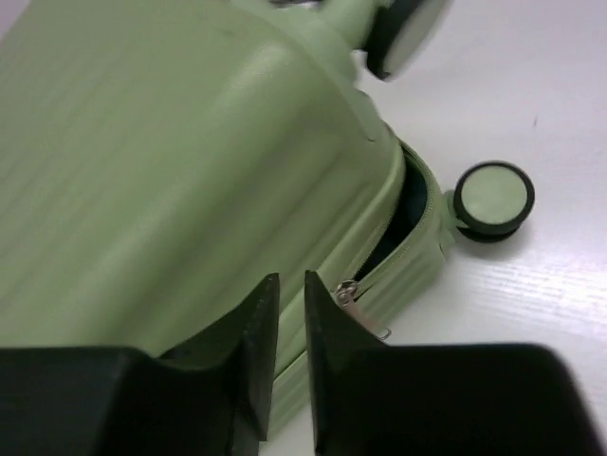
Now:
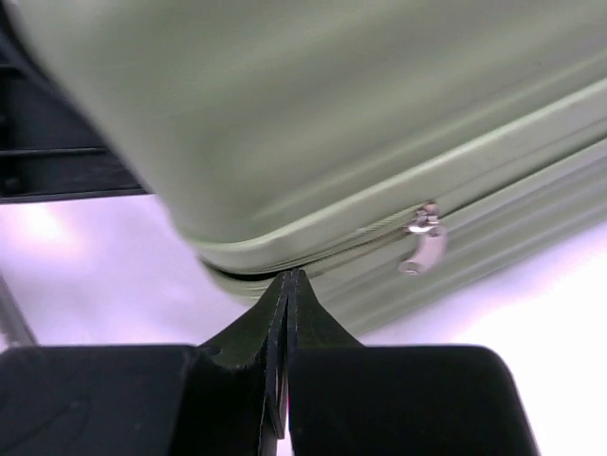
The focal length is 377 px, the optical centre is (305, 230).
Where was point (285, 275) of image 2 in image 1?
on the gripper
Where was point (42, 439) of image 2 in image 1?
on the gripper
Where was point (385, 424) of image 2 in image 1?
on the gripper
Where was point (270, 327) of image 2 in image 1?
on the gripper
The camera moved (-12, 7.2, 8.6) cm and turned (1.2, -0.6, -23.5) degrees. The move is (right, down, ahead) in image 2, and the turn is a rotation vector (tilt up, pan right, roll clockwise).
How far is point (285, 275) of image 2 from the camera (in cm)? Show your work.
In image 1: it moves with the camera, so can't triangulate
Depth by eye ≈ 14.0 cm
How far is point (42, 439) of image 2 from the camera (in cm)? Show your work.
In image 1: it moves with the camera, so can't triangulate
Depth by eye ≈ 2.9 cm
